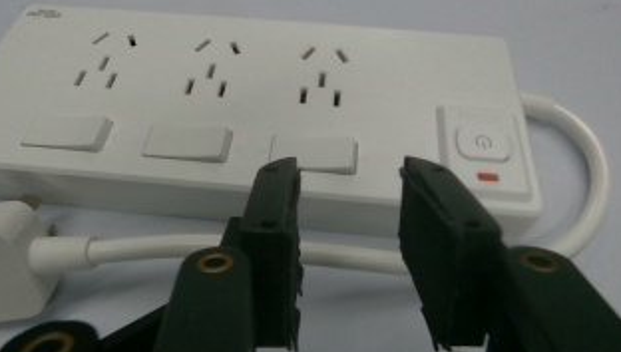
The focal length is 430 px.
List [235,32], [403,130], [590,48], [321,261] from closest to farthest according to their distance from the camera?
[321,261] < [403,130] < [235,32] < [590,48]

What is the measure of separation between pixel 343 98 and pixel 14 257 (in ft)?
0.39

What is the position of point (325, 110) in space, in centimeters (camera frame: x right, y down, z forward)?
(0.5, -2.4, 16.0)

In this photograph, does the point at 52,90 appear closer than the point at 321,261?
No

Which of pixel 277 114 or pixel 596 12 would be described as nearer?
pixel 277 114

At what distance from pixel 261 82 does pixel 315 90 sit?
21mm

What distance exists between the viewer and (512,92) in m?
0.17

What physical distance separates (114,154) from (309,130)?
0.07 metres

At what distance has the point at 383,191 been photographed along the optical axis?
0.468 ft

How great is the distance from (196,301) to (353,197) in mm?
85

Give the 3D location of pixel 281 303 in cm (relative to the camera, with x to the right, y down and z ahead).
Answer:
(-0.5, 2.3, 7.9)

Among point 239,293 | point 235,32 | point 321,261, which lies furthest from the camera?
point 235,32

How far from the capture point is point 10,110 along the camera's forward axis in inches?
6.21

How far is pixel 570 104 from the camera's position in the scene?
0.20 meters

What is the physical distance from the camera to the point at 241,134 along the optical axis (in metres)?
0.15

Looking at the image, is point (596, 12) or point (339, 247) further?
point (596, 12)

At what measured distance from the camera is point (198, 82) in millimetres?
167

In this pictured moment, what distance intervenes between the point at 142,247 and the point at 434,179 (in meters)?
0.09

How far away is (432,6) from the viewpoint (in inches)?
9.17

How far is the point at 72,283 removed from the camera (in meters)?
0.15

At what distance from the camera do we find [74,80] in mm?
166

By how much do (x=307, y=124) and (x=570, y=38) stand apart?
0.16 m

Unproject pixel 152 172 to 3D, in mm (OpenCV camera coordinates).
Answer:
(-53, -1, 145)
